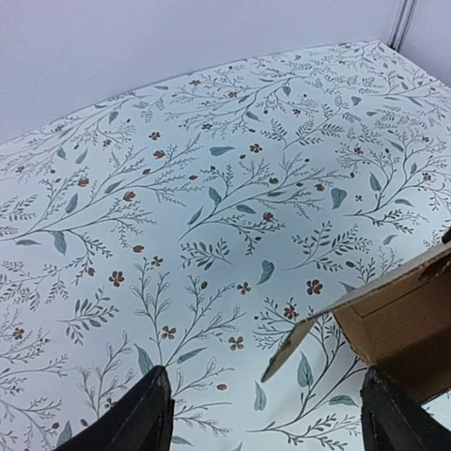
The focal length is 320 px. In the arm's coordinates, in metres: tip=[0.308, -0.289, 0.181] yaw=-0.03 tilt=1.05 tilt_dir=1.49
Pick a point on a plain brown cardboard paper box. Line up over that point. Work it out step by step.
Plain brown cardboard paper box: at (430, 323)
Spot straight below the gripper: (247, 406)
Offset right in the image ≈ 0.165 m
Offset up in the image ≈ 0.061 m
Image right, in the arm's axes = (cos(yaw), sin(yaw)) = (cos(-0.03), sin(-0.03)) = (1.000, -0.030)
Image up, in the arm's axes = (-sin(yaw), cos(yaw)) = (0.030, 1.000)
Move = offset right * image right + offset up * image up = 0.165 * (1.000, -0.030) + 0.061 * (0.030, 1.000) = (0.167, 0.056) m
Target = tip + move = (0.308, -0.289) + (0.167, 0.056) = (0.475, -0.233) m
Length of the move = sqrt(0.167^2 + 0.056^2) = 0.176 m
Already lined up (within 0.02 m)? 0.176 >= 0.02, so no
